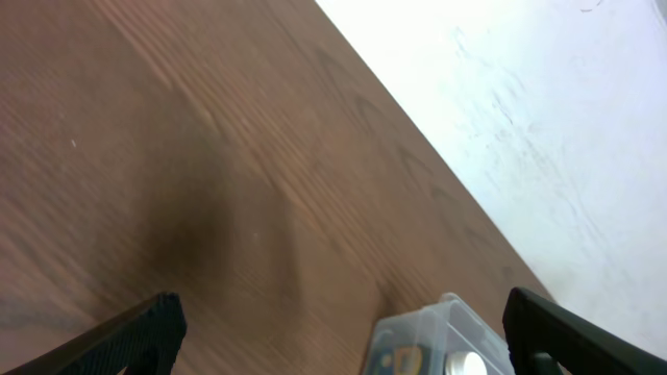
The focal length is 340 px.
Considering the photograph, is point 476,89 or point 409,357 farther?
point 476,89

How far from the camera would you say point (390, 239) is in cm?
45.5

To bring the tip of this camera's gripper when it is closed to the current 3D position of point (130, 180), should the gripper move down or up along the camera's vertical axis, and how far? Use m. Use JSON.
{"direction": "up", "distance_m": 0.040}

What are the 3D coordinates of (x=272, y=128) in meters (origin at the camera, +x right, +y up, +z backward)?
(-0.073, 0.068, -0.388)

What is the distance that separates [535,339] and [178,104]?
12.93 inches

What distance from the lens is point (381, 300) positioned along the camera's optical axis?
1.314ft

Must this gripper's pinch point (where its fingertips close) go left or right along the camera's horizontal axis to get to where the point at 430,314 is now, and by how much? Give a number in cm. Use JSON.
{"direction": "right", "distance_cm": 9.2}

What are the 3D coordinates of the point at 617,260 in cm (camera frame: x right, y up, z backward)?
(54.4, -14.1, -64.9)

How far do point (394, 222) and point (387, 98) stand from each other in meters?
0.239

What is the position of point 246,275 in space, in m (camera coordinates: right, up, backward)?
(-0.080, -0.077, -0.299)

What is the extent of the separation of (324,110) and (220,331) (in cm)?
30.6

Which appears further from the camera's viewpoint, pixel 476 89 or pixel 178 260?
pixel 476 89

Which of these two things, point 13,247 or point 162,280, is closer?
point 13,247

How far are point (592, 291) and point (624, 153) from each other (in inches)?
13.55

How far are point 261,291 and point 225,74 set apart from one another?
9.20 inches

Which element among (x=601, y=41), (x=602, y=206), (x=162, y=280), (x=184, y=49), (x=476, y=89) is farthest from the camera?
(x=602, y=206)

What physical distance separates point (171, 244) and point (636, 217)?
2.387 feet

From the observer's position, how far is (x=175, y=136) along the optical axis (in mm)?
303

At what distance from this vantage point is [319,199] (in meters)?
0.394

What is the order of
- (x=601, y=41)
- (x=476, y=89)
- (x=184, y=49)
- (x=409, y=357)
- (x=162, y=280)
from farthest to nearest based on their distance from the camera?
(x=476, y=89) > (x=601, y=41) > (x=184, y=49) > (x=409, y=357) > (x=162, y=280)

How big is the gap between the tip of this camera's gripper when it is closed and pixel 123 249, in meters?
0.213

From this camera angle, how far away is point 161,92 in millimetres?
310

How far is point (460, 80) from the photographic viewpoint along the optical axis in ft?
1.811

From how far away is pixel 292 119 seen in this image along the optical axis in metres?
0.415

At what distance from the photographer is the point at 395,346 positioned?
336 mm

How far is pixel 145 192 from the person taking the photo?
0.879ft

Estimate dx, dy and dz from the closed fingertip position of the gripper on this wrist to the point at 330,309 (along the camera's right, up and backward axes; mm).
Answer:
(-5, -91, -251)
